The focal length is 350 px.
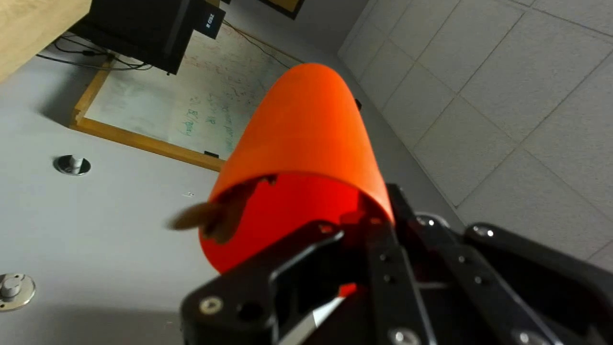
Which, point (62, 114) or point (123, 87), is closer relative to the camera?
point (62, 114)

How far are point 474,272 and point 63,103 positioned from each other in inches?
49.73

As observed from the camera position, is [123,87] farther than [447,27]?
No

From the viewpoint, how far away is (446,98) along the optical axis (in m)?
1.971

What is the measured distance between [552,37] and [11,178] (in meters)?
1.944

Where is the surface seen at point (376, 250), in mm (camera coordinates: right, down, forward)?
(19, 22, 101)

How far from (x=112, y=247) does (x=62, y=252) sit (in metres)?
0.092

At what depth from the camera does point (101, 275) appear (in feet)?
2.412

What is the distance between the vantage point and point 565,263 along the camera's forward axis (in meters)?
0.102

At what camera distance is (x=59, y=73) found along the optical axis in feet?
3.774

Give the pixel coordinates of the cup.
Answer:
(307, 134)

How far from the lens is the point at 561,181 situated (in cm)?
133.6

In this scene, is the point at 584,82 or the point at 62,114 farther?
the point at 584,82

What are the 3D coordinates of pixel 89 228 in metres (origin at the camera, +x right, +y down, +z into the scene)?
(-0.501, 0.124, 0.801)

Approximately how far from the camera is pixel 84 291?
0.694 m

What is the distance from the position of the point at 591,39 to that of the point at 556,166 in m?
0.509

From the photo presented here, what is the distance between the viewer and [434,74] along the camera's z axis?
2099 mm

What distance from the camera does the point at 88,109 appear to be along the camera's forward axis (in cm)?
109.1
